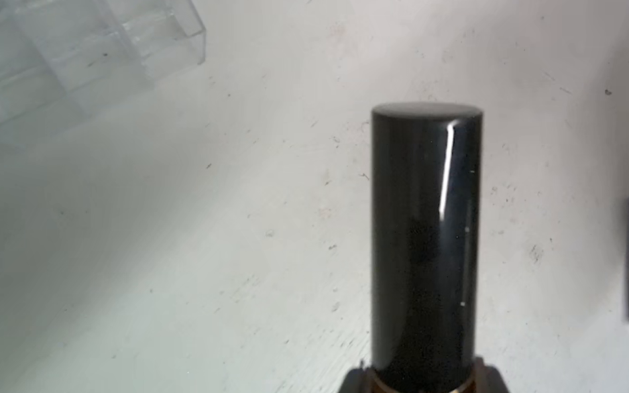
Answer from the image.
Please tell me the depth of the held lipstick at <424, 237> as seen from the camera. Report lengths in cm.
7.3 cm
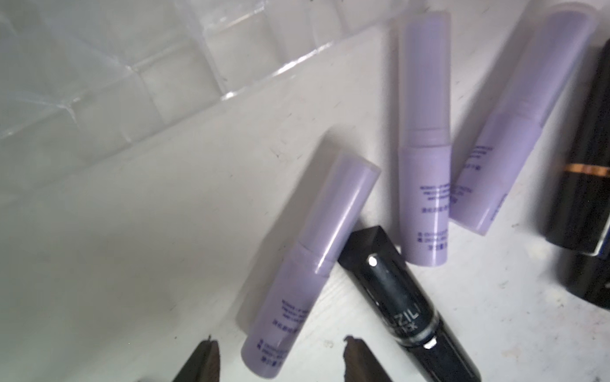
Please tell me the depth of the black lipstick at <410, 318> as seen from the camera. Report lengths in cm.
11.1 cm
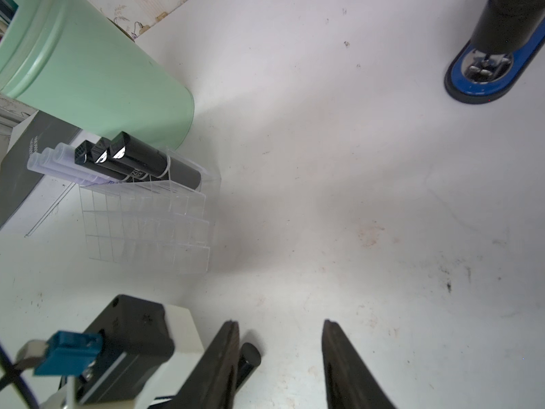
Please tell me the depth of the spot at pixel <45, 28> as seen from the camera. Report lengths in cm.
17.3 cm
